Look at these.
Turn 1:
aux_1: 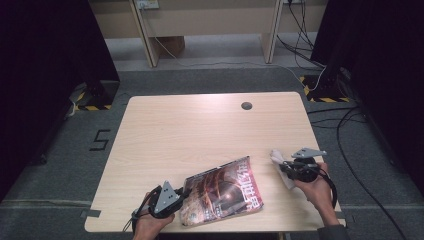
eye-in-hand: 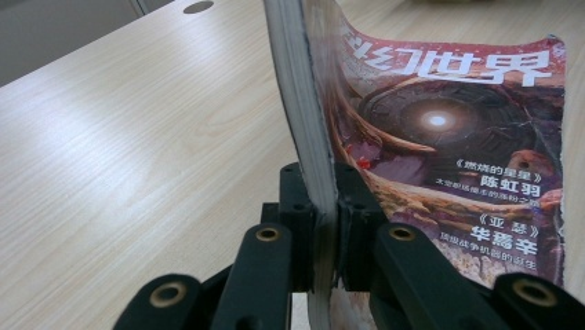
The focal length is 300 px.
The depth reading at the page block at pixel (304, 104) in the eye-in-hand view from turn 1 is 0.073 m.
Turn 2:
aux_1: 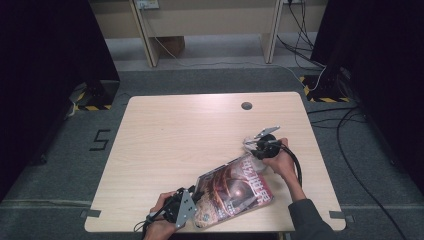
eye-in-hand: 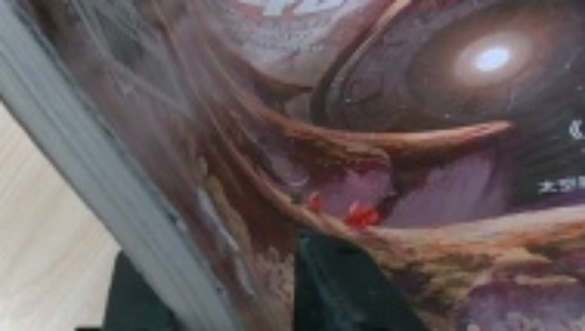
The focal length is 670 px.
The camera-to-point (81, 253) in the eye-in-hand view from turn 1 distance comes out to 0.185 m.
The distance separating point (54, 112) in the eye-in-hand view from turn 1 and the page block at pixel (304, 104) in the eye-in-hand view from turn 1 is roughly 0.359 m.
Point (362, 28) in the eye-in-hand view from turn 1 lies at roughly 0.319 m from the camera.
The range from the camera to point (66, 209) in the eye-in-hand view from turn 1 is 0.214 m.
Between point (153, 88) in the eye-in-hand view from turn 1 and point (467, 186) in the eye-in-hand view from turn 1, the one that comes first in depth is point (467, 186) in the eye-in-hand view from turn 1.
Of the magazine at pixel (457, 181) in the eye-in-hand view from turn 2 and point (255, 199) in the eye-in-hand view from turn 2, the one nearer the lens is point (255, 199) in the eye-in-hand view from turn 2.
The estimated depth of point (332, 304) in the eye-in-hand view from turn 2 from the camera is 0.083 m.
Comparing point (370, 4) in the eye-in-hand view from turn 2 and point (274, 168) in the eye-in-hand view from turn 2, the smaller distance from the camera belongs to point (274, 168) in the eye-in-hand view from turn 2.
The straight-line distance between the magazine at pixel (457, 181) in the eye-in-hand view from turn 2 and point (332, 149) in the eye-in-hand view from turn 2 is 0.035 m.
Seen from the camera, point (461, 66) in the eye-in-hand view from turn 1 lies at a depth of 0.232 m.
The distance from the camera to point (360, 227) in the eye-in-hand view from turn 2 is 0.175 m.
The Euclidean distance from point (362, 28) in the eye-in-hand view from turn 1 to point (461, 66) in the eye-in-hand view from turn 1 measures 0.126 m.
